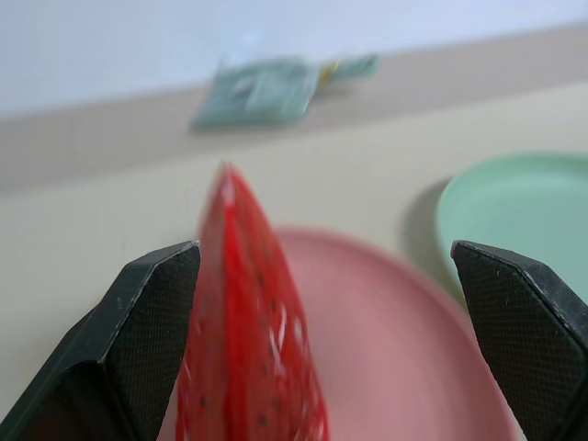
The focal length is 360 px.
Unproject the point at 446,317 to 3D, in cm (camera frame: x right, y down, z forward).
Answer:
(8.1, 5.1, 19.3)

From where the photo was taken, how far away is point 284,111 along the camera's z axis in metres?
0.401

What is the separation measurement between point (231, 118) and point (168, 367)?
1.170 ft

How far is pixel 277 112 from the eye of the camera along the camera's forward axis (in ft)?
1.317

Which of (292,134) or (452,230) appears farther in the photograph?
(292,134)

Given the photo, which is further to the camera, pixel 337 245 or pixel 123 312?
pixel 337 245

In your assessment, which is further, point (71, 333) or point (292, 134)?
point (292, 134)

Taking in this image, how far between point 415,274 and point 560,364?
0.509 ft

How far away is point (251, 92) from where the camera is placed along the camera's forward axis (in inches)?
17.20

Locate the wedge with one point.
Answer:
[248, 322]

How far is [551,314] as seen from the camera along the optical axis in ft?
0.212

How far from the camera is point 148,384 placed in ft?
0.229

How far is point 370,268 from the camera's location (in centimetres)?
22.5

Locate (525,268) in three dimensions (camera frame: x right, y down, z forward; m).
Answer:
(0.046, 0.009, 0.072)

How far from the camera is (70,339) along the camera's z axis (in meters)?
0.063

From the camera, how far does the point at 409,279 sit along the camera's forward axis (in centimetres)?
21.4

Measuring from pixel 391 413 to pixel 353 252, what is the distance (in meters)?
0.096

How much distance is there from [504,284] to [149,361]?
0.246 feet
